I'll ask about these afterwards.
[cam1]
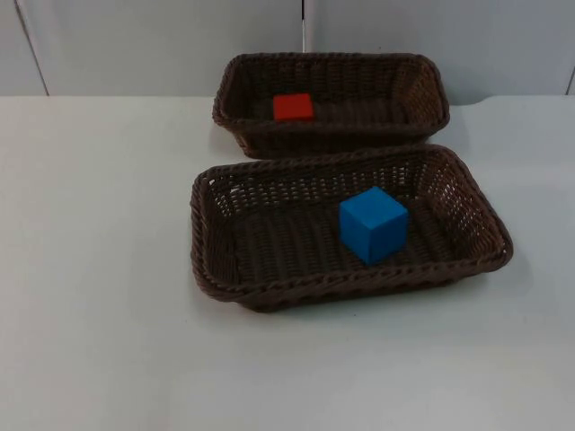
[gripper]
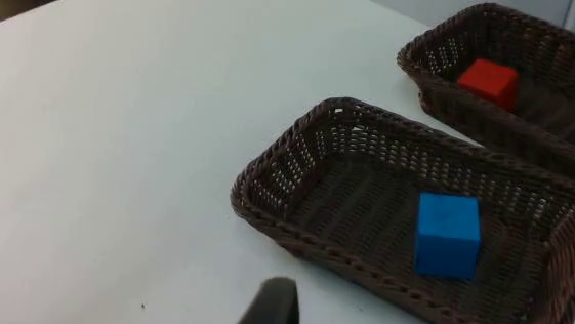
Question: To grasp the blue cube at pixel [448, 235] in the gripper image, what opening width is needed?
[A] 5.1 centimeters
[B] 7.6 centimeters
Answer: A

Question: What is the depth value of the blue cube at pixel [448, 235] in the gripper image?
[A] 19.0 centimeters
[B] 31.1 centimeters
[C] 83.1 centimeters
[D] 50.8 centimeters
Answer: D

